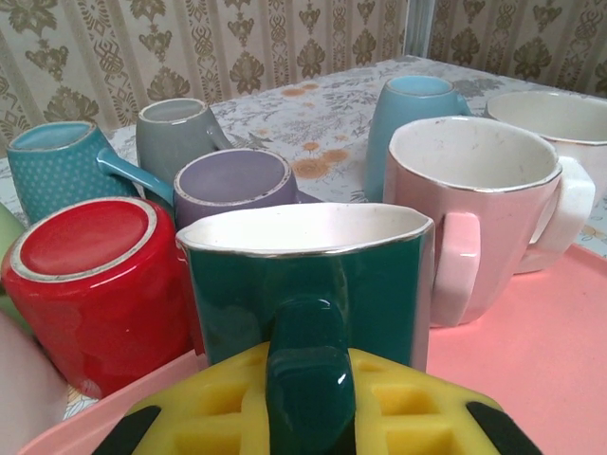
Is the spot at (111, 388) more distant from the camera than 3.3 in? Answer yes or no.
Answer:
yes
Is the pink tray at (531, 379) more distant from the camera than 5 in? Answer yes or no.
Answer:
yes
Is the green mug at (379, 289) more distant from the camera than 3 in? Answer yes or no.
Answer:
yes
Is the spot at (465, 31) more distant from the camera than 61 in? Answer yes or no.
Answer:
no
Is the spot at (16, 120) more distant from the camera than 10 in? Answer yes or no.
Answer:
yes
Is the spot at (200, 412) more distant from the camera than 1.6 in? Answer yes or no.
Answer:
yes
